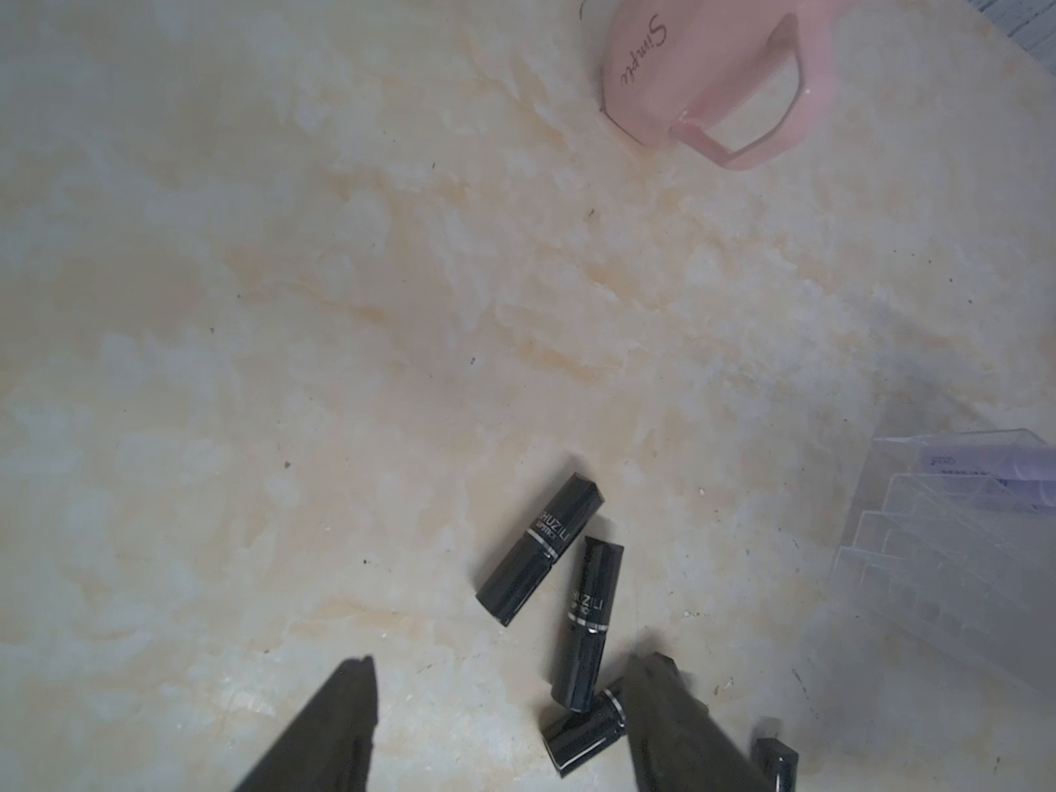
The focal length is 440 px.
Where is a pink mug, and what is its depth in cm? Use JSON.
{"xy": [694, 53], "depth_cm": 17.7}
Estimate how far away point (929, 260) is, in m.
0.308
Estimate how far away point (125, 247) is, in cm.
18.1
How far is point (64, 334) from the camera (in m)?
0.174
